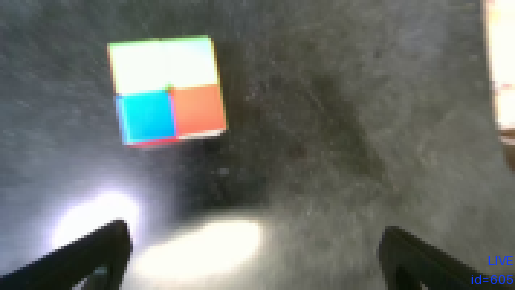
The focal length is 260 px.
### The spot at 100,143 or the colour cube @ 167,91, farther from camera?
the spot at 100,143

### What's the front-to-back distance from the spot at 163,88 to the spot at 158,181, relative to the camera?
about 1.7in

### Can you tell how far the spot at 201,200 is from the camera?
about 7.0in

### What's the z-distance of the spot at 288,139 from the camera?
about 7.5in

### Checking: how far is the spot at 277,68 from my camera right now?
about 7.5in

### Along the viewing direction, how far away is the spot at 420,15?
about 8.5in

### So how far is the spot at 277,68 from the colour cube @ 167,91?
about 3.5in

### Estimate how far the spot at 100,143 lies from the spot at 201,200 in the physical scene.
about 2.9in

